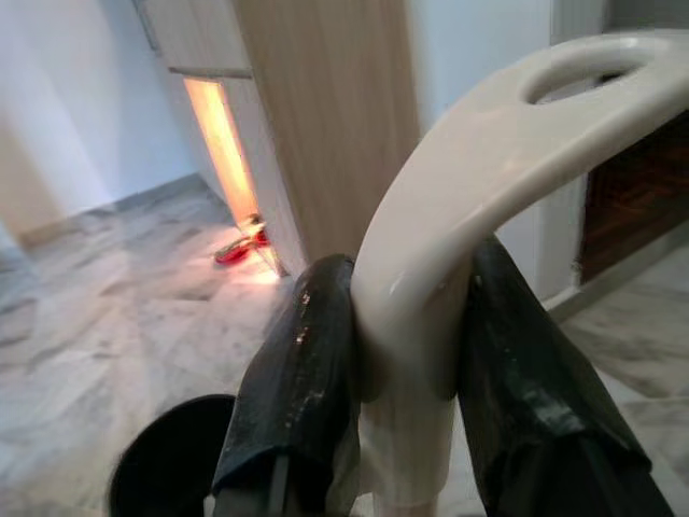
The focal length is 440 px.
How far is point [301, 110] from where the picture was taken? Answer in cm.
103.6 cm
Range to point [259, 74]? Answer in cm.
97.0 cm
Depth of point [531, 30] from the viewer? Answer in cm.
85.4 cm
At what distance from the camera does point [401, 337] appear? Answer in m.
0.068 m
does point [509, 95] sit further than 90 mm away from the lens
No
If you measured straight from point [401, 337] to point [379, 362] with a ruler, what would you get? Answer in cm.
0.8 cm
